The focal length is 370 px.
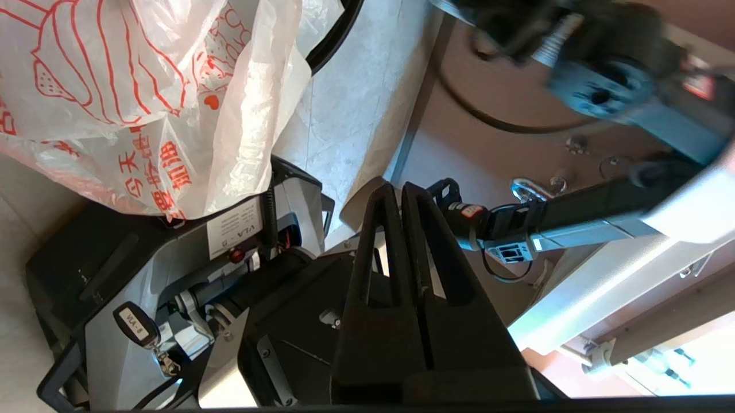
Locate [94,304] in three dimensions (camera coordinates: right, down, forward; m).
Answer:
(-0.339, 0.116, 0.458)

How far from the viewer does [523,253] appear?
56.9 centimetres

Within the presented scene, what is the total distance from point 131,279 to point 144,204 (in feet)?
0.44

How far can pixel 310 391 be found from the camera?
0.43 metres

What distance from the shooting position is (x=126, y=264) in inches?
18.17

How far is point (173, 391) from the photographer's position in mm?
404

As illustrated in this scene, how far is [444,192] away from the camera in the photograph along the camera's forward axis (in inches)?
27.39

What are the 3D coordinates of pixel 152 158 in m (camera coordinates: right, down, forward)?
(-0.202, -0.050, 0.349)

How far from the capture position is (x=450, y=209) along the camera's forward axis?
2.211 ft

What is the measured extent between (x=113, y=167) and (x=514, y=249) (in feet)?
1.77

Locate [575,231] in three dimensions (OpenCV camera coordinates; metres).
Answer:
(0.283, 0.027, 0.499)

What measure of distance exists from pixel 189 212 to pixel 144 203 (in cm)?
4.5

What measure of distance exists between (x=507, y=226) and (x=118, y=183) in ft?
1.75

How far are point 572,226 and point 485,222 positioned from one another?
159 millimetres

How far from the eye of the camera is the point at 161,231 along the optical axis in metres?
0.47

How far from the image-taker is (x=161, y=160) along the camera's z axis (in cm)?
34.9

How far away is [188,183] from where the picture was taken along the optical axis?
371 millimetres
